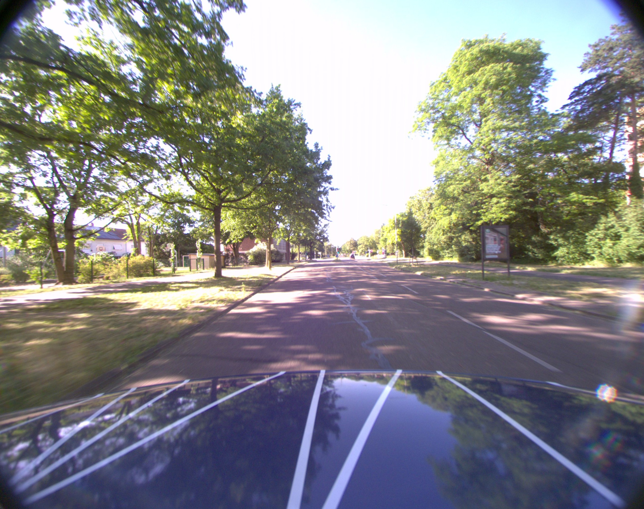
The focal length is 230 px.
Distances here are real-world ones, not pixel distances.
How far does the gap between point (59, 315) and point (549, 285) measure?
739 inches

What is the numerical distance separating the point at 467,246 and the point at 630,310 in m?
23.0

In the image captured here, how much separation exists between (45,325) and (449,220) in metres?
35.3

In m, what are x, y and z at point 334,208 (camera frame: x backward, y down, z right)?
(-29.02, -6.22, 1.38)

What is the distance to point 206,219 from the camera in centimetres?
3686

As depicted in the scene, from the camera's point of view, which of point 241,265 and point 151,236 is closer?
point 241,265

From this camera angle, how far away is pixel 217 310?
719 cm

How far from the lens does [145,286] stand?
44.2 ft

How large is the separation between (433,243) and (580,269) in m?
21.6

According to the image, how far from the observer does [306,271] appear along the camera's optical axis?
24682 mm

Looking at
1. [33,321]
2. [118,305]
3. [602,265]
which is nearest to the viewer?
[33,321]

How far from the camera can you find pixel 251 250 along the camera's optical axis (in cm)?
4828

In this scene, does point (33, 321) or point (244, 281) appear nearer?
point (33, 321)

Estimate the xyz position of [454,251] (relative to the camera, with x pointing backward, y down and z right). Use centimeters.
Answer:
(-3584, -92, 2073)

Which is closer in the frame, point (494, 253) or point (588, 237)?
point (494, 253)

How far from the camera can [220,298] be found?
914 centimetres

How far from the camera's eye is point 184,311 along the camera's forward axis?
22.8ft

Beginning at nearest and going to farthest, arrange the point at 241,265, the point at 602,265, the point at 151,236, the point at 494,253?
the point at 494,253, the point at 602,265, the point at 241,265, the point at 151,236

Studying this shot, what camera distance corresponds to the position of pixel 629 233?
1564cm

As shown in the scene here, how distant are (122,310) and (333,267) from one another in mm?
21525

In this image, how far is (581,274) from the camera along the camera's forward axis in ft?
43.3

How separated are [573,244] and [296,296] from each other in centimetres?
2358

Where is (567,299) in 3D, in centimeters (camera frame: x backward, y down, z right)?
(-780, 146, 841)
